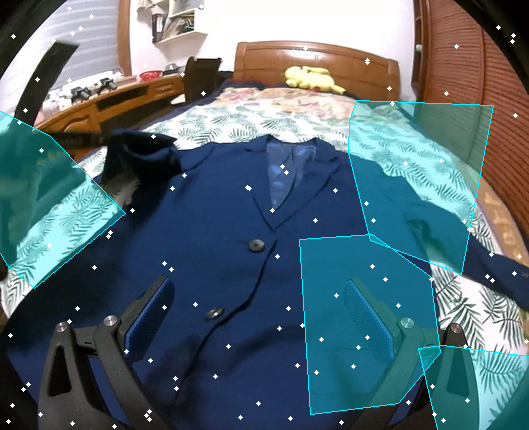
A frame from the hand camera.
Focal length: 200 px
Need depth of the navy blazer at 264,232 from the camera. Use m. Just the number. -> 0.253
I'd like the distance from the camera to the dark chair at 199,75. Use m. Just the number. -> 1.081
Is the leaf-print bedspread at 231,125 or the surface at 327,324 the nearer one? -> surface at 327,324
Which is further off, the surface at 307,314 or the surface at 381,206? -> surface at 381,206
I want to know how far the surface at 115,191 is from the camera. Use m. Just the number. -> 0.341
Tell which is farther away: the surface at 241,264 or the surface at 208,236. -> surface at 208,236
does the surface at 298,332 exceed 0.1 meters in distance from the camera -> Yes.
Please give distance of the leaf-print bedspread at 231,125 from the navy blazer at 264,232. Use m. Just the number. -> 0.522
